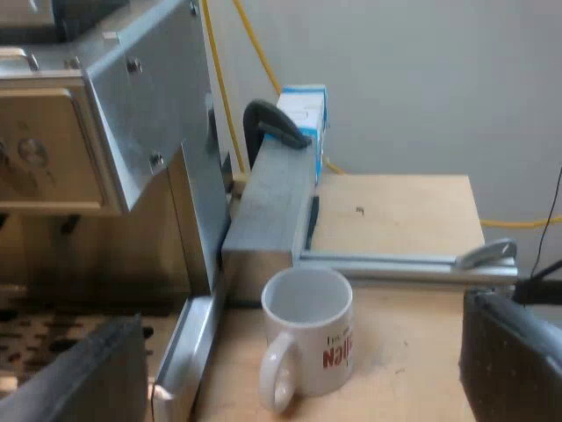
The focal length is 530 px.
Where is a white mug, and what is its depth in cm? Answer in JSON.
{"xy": [307, 302], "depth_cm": 52.1}
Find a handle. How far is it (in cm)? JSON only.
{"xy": [277, 377], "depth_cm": 48.1}
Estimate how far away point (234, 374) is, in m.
0.528
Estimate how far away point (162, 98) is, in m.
0.423
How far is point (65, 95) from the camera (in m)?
0.312
